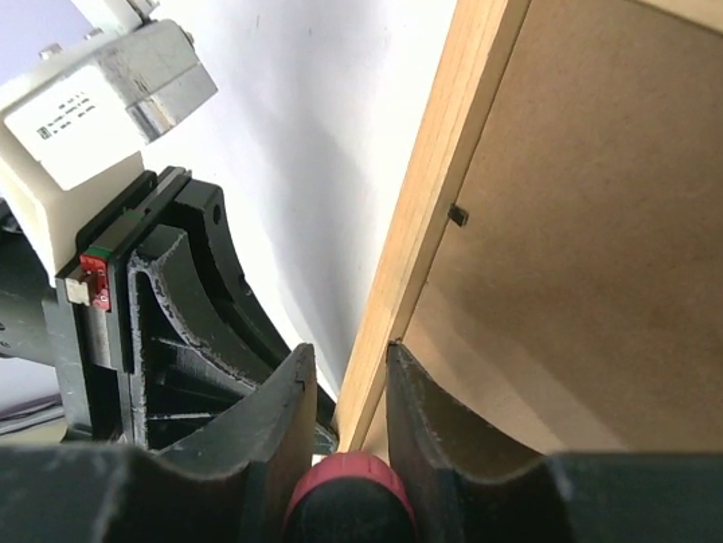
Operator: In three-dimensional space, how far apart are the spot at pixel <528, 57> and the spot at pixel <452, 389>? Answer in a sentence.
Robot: The distance from the spot at pixel <528, 57> to the spot at pixel <452, 389> is 104 mm.
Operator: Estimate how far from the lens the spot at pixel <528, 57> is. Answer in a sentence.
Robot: The photo places the spot at pixel <528, 57> at a depth of 126 mm.
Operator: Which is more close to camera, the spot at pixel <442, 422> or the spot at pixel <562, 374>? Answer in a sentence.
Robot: For the spot at pixel <442, 422> versus the spot at pixel <562, 374>, closer to the camera is the spot at pixel <442, 422>.
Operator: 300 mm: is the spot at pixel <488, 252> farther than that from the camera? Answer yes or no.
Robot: no
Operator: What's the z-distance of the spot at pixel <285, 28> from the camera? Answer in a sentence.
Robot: The spot at pixel <285, 28> is at a depth of 239 mm.
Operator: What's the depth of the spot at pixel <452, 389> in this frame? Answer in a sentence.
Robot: Relative to the camera, the spot at pixel <452, 389> sits at a depth of 177 mm.
